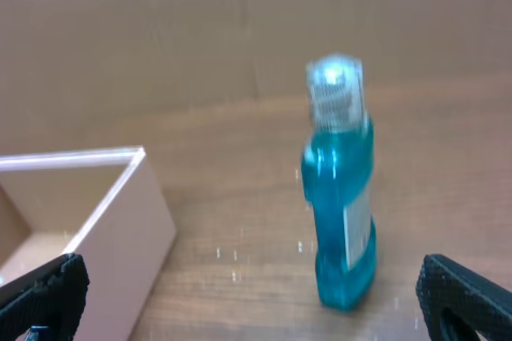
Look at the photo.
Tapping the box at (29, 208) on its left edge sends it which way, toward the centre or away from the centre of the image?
toward the centre
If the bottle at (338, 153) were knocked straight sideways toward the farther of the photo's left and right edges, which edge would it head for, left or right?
left
